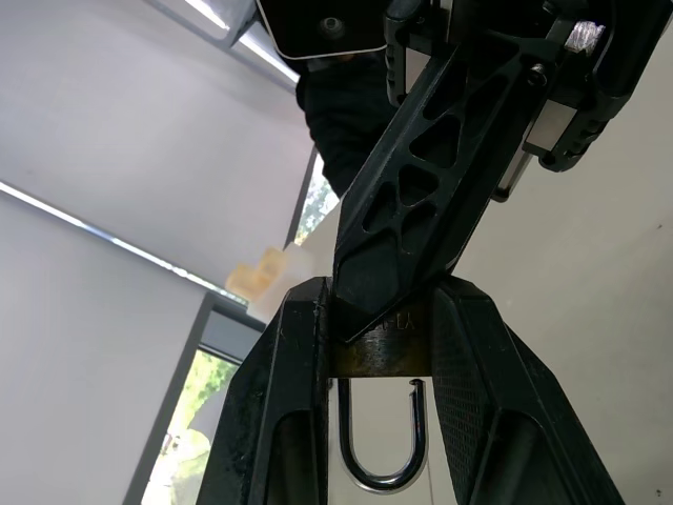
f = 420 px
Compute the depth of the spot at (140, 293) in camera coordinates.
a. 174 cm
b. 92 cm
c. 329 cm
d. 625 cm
b

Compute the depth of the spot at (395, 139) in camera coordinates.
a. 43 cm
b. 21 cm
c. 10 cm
c

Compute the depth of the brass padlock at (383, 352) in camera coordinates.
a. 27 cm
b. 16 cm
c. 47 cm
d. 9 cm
d

